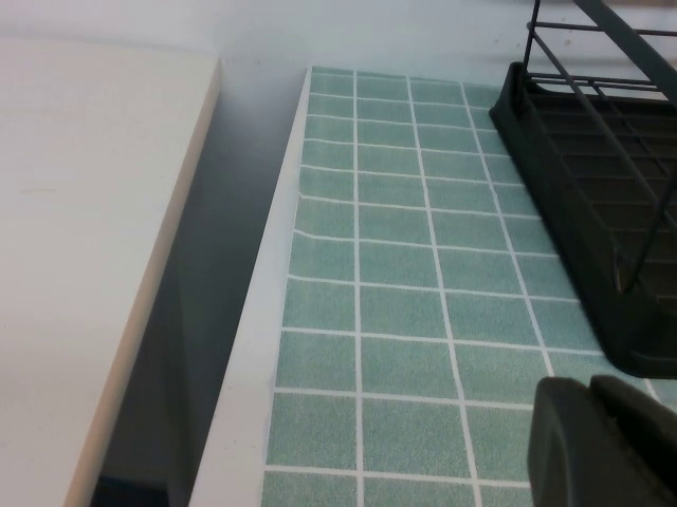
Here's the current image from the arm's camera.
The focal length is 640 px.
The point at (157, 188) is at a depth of 45 cm.
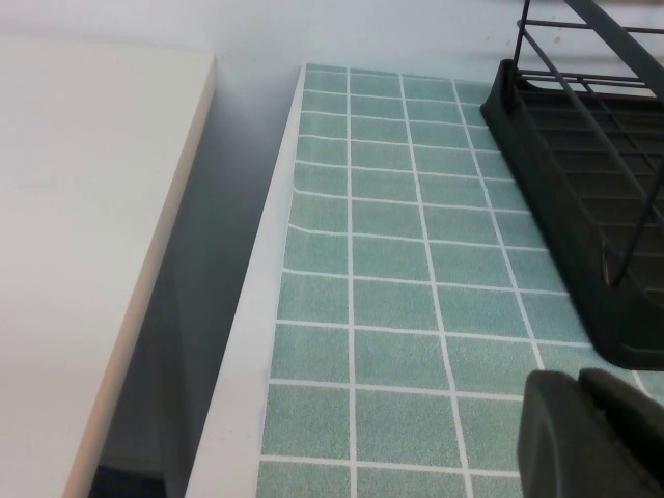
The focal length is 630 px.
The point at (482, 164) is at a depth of 50 cm.
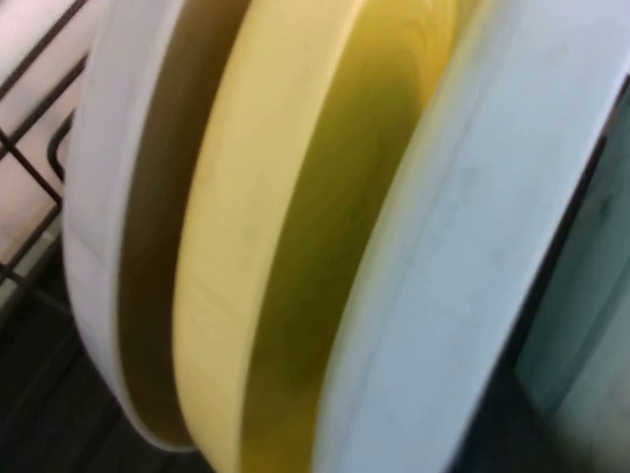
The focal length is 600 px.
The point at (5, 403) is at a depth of 27 cm.
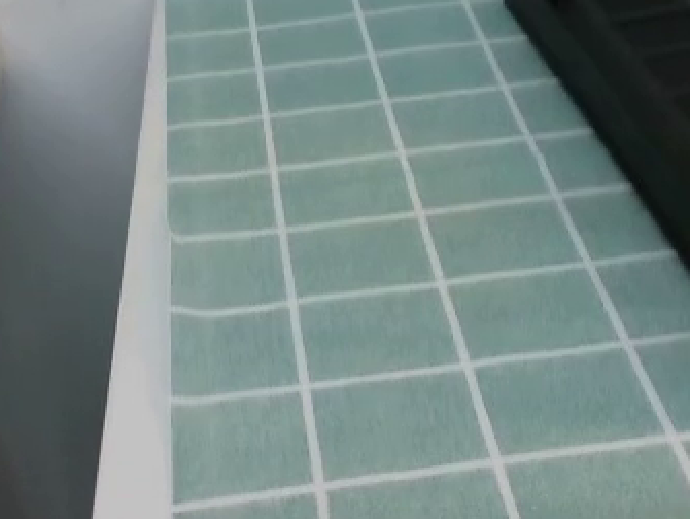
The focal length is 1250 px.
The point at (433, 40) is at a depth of 57 cm.
